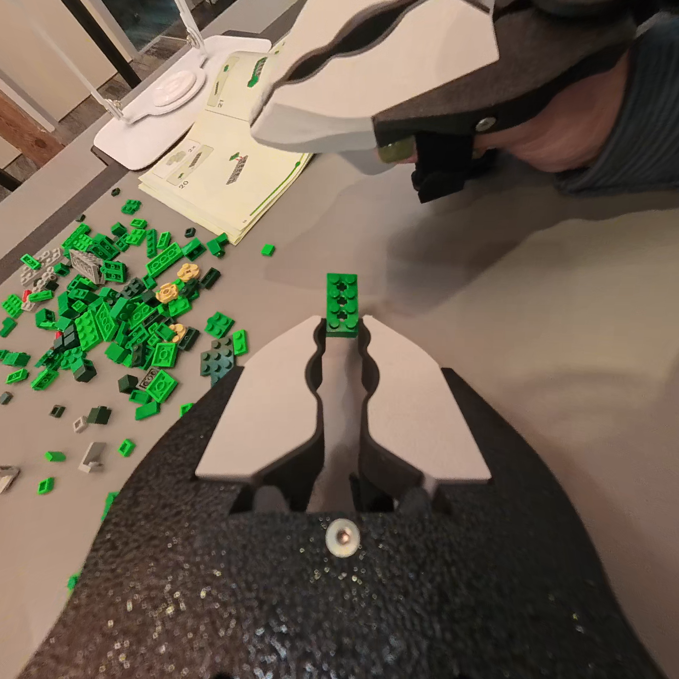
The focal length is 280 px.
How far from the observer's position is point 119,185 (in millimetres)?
314

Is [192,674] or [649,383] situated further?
[649,383]

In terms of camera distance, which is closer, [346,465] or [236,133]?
[346,465]

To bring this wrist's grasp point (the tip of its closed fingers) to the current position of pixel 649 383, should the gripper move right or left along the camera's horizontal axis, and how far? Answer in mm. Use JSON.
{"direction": "right", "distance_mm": 127}

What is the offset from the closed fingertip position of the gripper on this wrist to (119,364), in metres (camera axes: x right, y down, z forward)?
(-0.160, 0.027, 0.063)

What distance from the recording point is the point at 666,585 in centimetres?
9.5

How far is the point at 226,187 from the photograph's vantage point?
0.253 m

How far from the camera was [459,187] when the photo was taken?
145mm

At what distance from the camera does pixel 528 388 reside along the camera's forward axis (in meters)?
0.128

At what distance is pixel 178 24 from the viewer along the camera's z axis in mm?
2620

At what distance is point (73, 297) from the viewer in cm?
24.2

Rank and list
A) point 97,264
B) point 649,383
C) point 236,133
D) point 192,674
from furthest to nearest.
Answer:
point 236,133 > point 97,264 > point 649,383 > point 192,674

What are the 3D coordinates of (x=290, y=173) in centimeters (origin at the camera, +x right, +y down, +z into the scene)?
(-4.0, -13.6, 23.4)

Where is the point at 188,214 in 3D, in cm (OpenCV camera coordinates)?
(-13.5, -11.2, 25.4)

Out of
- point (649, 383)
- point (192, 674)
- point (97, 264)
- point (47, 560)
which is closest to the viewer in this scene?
point (192, 674)

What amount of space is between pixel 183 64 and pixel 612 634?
0.593 m

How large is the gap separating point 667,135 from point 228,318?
232mm

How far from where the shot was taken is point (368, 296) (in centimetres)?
17.0

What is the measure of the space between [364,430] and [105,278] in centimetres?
27.2

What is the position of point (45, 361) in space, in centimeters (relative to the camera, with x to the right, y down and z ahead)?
(-22.5, 1.7, 21.8)

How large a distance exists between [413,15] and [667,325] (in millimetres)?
157

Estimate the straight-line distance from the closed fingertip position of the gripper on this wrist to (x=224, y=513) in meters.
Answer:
0.100

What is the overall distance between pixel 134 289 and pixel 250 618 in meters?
0.257

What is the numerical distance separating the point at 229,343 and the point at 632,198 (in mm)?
238

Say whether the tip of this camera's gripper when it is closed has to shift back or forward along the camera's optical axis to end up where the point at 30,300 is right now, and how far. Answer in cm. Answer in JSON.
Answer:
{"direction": "forward", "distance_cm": 11.2}

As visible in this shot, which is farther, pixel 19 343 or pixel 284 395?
pixel 19 343

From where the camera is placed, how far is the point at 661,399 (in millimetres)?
114
